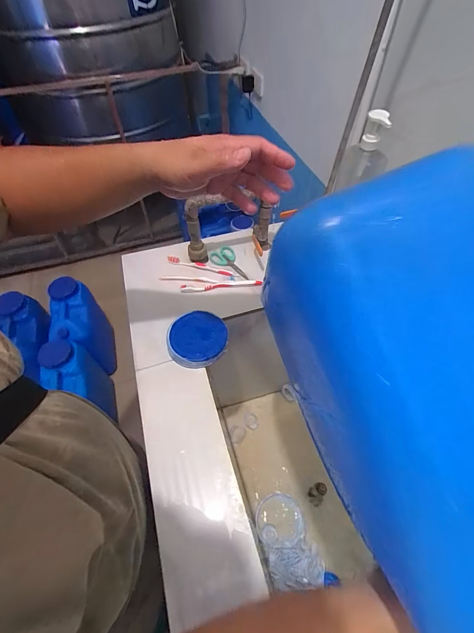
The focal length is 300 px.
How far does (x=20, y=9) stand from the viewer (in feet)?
4.02

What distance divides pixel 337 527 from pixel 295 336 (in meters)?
0.68

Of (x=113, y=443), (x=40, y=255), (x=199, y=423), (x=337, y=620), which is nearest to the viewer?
(x=337, y=620)

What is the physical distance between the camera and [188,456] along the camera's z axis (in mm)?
480

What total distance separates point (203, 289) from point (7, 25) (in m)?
1.59

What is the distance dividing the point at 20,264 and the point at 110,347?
94.5 centimetres

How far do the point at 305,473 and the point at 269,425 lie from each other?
0.16 meters

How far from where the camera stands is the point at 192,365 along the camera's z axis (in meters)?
0.57

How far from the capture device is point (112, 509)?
0.33m

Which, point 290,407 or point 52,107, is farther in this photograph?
point 52,107

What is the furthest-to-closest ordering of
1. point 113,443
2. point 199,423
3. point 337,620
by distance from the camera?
point 199,423 > point 113,443 > point 337,620

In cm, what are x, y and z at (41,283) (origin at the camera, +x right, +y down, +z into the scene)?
(-124.1, -20.8, 191.6)

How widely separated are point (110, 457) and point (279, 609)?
24.1 centimetres

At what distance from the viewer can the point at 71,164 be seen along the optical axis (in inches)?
13.91

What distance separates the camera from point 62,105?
150.2 cm

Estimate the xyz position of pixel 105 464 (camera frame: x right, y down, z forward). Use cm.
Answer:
(-15.6, 17.5, 35.8)

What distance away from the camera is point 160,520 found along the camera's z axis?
443mm

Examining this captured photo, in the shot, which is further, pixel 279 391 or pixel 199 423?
pixel 279 391

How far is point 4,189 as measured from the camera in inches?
14.44

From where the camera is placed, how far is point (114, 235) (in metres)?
2.08

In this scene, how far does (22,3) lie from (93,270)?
3.970ft

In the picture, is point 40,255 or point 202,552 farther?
point 40,255

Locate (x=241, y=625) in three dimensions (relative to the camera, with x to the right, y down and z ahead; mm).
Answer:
(4, 293, 286)
